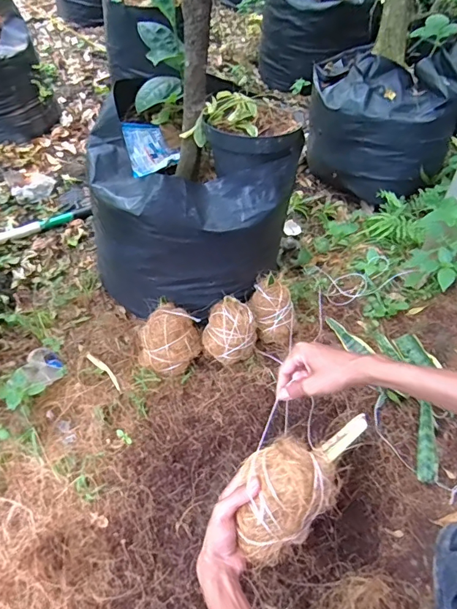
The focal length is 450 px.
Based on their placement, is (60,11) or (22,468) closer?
(22,468)

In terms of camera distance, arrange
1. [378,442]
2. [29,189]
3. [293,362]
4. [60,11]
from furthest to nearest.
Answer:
[60,11] > [29,189] > [378,442] > [293,362]

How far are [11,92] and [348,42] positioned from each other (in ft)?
2.943

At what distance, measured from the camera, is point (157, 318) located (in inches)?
28.35

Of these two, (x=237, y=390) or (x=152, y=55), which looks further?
(x=237, y=390)

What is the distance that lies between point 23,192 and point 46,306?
1.203ft

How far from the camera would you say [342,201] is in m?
1.039

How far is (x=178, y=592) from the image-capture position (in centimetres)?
57.2

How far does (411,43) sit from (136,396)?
1016mm

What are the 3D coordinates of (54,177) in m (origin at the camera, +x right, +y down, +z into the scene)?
(-0.435, -0.316, 1.114)

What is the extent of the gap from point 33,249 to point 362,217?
0.721m

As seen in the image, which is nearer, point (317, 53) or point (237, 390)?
point (237, 390)

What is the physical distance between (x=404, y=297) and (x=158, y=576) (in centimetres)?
63.8

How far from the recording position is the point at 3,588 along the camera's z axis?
1.827 feet

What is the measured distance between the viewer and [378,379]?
479mm

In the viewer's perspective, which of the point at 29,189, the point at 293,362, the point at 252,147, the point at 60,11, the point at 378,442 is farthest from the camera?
the point at 60,11

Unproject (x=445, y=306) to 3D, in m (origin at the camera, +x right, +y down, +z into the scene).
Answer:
(0.421, 0.003, 0.865)

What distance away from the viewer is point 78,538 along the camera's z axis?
22.92 inches

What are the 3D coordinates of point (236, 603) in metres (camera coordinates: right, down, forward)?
(0.008, 0.295, 0.439)

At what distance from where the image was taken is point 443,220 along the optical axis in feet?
2.457

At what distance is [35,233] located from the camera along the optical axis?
0.979m

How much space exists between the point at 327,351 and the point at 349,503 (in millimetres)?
248

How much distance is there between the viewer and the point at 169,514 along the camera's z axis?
0.623 metres
